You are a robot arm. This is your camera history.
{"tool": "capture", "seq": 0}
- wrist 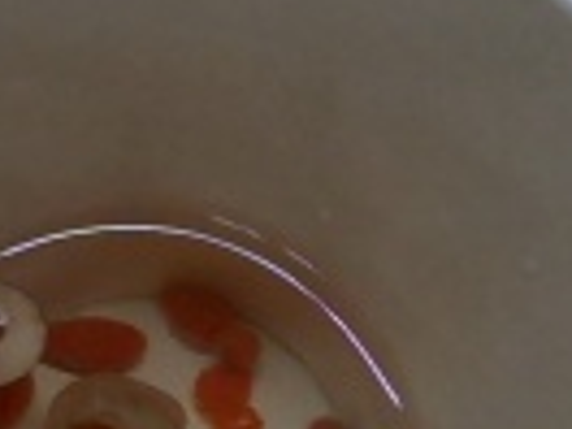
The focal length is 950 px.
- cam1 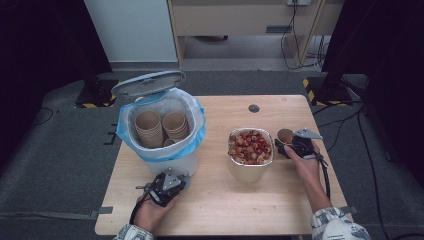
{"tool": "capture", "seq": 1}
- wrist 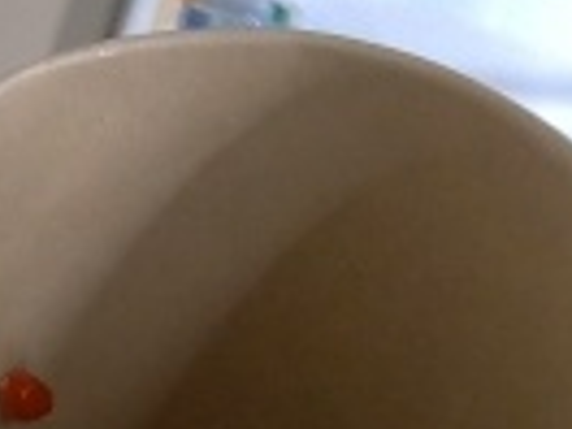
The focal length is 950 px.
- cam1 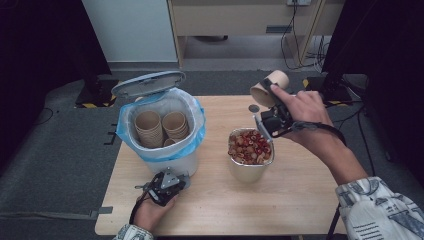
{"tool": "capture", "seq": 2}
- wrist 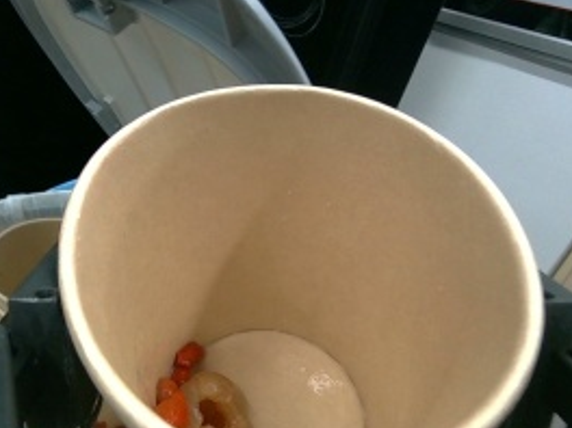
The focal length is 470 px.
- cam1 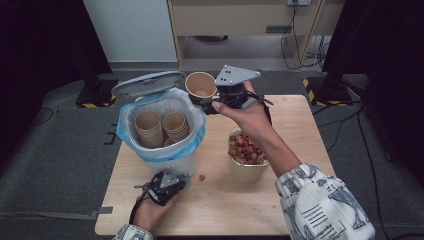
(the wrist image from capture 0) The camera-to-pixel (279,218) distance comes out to 0.123m.
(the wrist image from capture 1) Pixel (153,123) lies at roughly 0.099m from the camera.
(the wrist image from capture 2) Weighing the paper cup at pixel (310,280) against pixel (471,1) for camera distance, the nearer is the paper cup at pixel (310,280).
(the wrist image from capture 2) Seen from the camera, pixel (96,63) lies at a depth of 0.240m.
